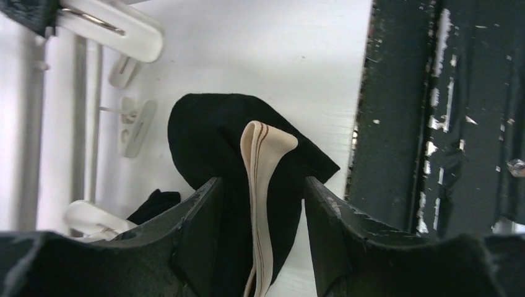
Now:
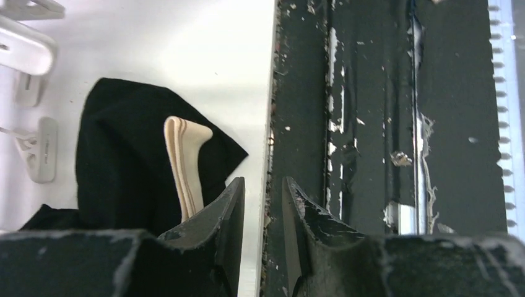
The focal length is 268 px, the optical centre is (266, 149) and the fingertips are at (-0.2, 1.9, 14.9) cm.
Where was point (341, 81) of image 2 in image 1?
[450, 72]
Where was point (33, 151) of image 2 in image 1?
[128, 127]
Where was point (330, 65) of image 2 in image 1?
[437, 52]
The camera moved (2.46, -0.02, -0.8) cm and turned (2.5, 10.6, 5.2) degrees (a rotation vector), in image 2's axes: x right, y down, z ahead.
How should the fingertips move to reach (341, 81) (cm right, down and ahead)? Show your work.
In image 1: (450, 72)
Lens distortion: small
Without the rotation = (450, 72) rotated by (-2.5, -10.6, -5.2) degrees = (377, 79)
Disparity in x = 377 - 341 = 36 px
Pixels from centre = 377 - 266 = 111 px
Depth = (focal length * move right - pixels from centre * move ahead) / disparity = (268 * 2.46 - 111 * (-0.8)) / 36 = (659.28 - (-88.8)) / 36 = 748.08 / 36 = 20.8 cm
Right of the camera = (x - centre x) * depth / focal length = (341 - 266) * 20.8 / 268 = 5.8 cm
Down from the camera = (y - centre y) * depth / focal length = (81 - 149) * 20.8 / 268 = -5.3 cm
From the fingertips = (right, down, depth) - fingertips = (5.8, -5.3, 20.8) - (-0.2, 1.9, 14.9) = (6.0, -7.2, 5.9) cm
Would the fingertips close on that exact spot? no
